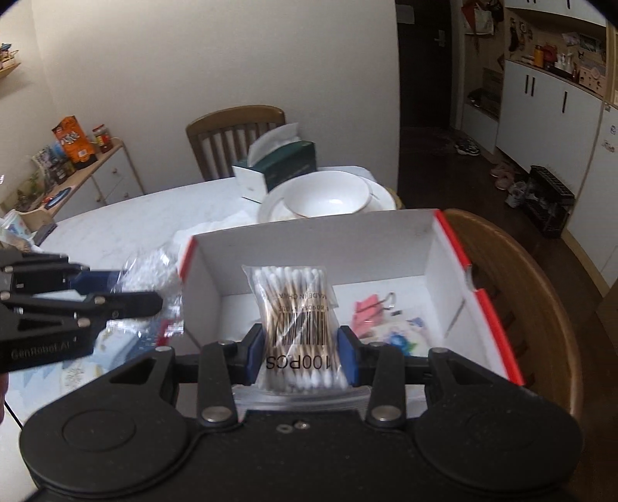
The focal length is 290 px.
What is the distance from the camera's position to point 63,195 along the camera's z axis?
0.770 meters

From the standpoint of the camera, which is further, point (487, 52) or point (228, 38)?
point (487, 52)

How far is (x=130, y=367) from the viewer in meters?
0.073

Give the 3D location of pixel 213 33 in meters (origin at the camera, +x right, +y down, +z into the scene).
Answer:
(-0.354, -0.908, 0.819)

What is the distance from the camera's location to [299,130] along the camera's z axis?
3.803 ft

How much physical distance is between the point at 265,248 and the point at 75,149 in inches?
47.83

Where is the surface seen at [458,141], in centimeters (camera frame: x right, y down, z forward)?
(145.5, -115.2, 224.2)

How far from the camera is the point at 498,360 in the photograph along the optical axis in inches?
6.80

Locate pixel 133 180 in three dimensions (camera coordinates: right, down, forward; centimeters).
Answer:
(-84.2, -41.4, 120.1)

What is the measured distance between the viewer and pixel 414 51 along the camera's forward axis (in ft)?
6.570

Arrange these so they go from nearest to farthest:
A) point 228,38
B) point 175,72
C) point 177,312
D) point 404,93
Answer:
point 177,312 < point 228,38 < point 175,72 < point 404,93

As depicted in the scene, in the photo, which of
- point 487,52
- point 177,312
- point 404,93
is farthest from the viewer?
point 404,93

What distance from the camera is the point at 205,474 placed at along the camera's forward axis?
0.126ft

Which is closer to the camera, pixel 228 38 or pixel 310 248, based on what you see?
pixel 310 248

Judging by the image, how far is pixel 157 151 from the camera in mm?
1166

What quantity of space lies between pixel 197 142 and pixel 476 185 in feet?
6.234

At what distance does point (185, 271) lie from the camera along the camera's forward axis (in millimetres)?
276

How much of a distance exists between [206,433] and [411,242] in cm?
31.4

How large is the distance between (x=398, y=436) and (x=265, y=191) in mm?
482

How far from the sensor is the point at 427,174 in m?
1.960

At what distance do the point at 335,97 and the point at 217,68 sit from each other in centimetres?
50.6

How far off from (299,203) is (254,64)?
91.7 cm

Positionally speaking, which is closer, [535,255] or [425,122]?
[535,255]
